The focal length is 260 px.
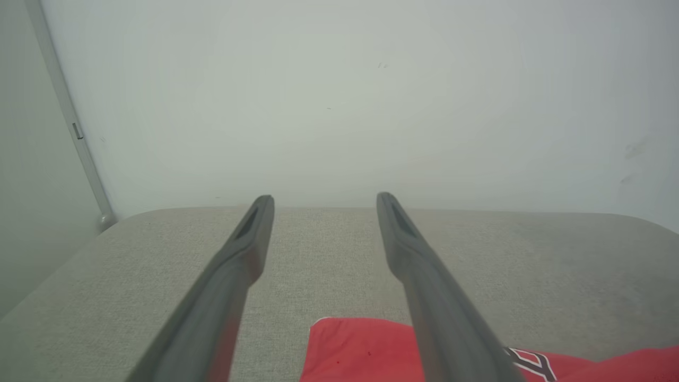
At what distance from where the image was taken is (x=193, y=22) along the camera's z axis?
498 millimetres

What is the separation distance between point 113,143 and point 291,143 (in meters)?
0.42

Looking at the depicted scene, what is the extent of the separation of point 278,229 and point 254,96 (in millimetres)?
310

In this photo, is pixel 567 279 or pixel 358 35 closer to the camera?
pixel 567 279

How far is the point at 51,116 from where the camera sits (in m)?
0.50

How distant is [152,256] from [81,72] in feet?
1.55

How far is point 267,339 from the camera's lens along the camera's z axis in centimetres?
24.8

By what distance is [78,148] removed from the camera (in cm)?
56.4

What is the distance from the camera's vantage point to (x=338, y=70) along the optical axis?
0.55 metres

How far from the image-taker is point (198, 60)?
20.76 inches

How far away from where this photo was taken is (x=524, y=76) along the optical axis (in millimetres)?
568

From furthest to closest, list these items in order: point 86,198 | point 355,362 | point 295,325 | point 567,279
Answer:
point 86,198
point 567,279
point 295,325
point 355,362

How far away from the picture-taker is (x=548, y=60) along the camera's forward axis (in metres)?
0.56

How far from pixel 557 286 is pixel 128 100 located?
83.2cm

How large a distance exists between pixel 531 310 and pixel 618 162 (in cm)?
69.0

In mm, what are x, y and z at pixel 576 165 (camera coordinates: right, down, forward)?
(627, -46, 665)

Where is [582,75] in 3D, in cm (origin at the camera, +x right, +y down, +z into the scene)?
(56.1, -24.7, 57.2)

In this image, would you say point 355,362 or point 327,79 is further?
point 327,79

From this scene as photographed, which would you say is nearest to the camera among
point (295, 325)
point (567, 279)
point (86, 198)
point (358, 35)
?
point (295, 325)

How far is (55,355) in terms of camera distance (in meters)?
0.22

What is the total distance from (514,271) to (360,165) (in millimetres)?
377

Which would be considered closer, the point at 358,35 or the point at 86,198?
the point at 358,35

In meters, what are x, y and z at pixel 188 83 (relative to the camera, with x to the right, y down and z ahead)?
(-0.318, -0.210, 0.545)
